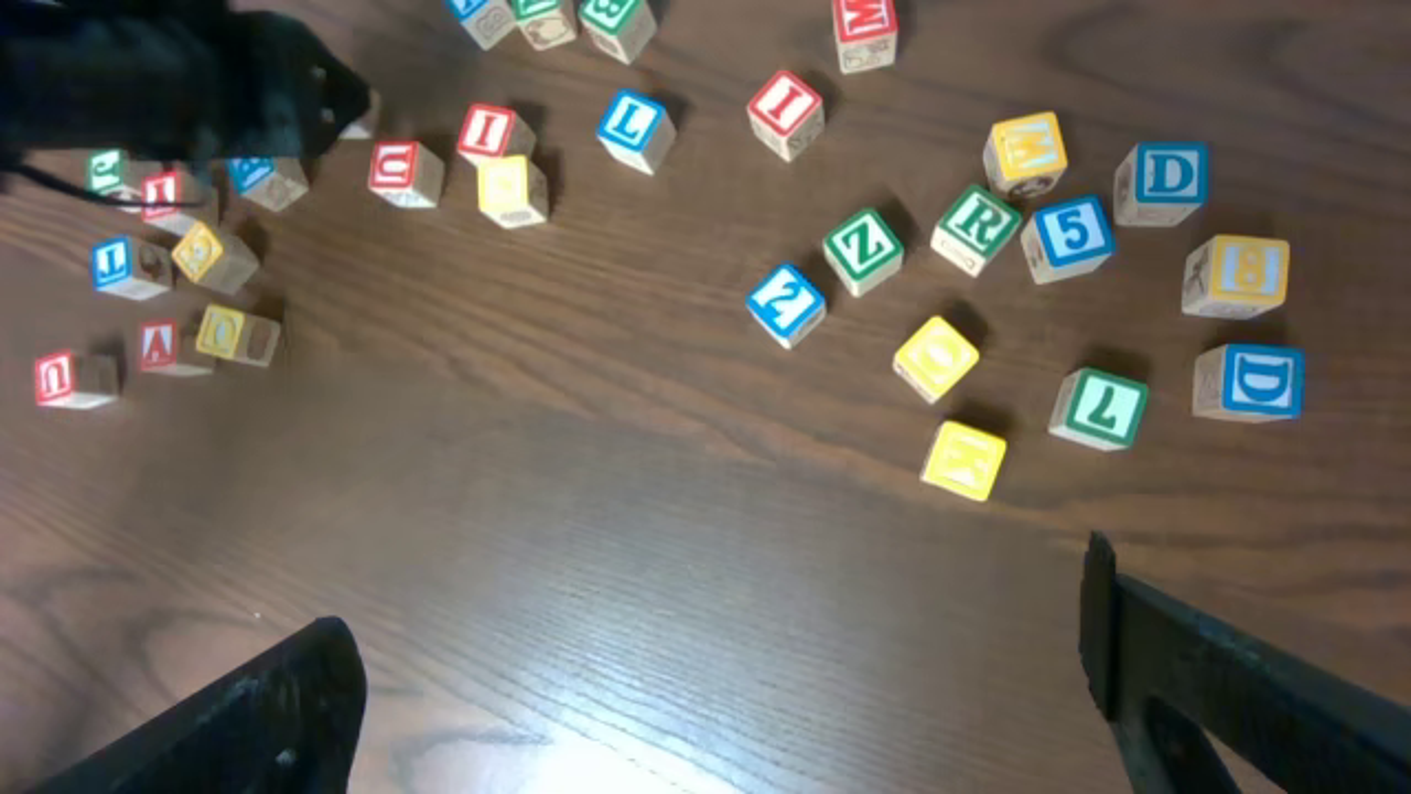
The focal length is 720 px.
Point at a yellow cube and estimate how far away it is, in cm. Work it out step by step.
Pixel: (966, 451)
Edges: (931, 448), (997, 472)
Span in pixels = √((997 - 931)² + (472 - 448)²) = 70 px
True span ≈ 3.2 cm
Distance from the camera = focal length × true span / span in pixels = 720 × 3.2 / 70 = 32.9 cm
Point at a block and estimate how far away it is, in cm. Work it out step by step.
Pixel: (1246, 373)
Edges: (1246, 422), (1251, 345)
Span in pixels = √((1251 - 1246)² + (422 - 345)²) = 77 px
True span ≈ 3.5 cm
Distance from the camera = focal length × true span / span in pixels = 720 × 3.5 / 77 = 32.7 cm
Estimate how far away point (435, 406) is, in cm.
43.5
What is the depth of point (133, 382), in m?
0.488
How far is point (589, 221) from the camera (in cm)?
42.9
